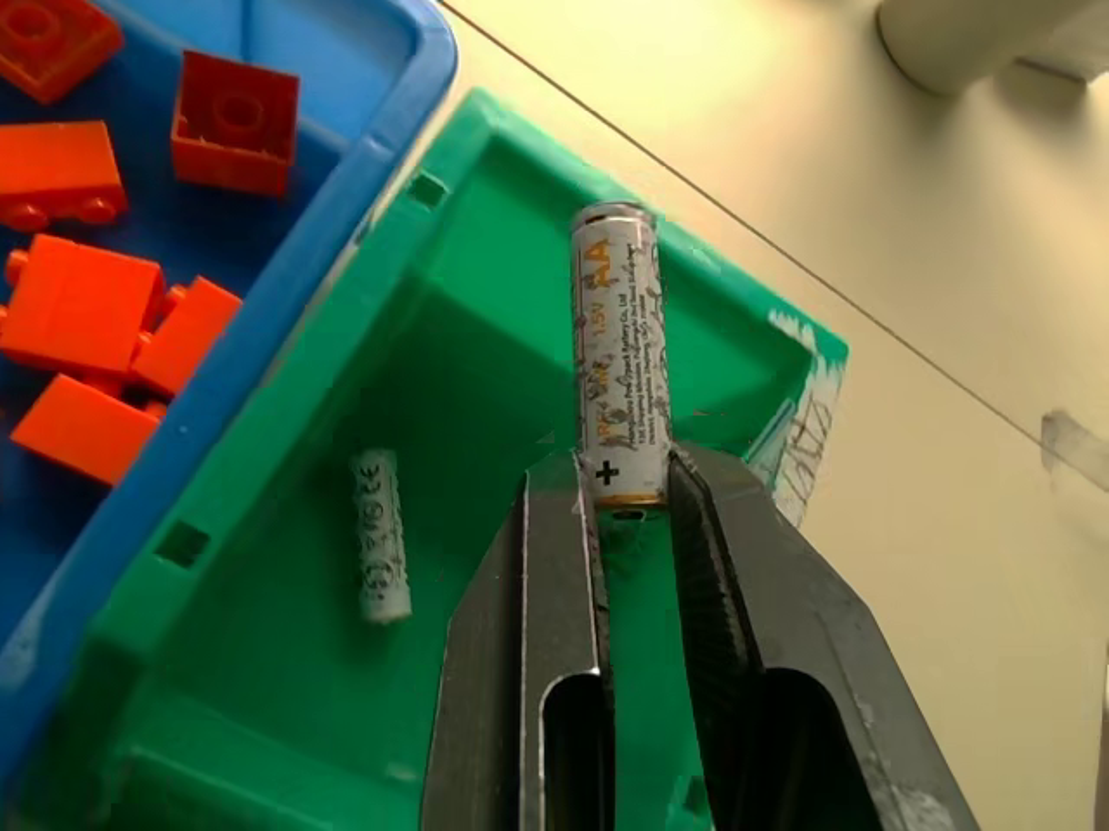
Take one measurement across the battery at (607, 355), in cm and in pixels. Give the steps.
Physical size ≈ 1.4 cm
Endpoints: (574, 357), (664, 353)
Size in the image = sqrt((664 - 574)^2 + (357 - 353)^2) = 90 px
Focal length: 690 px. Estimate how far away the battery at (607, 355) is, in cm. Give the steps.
Depth = focal length * physical size / size in the image = 690 * 1.4 / 90 = 10.7 cm
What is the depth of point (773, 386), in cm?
18.9
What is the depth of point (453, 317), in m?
0.206
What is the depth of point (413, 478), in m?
0.205
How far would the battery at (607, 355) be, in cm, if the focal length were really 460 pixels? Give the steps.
Depth = focal length * physical size / size in the image = 460 * 1.4 / 90 = 7.2 cm
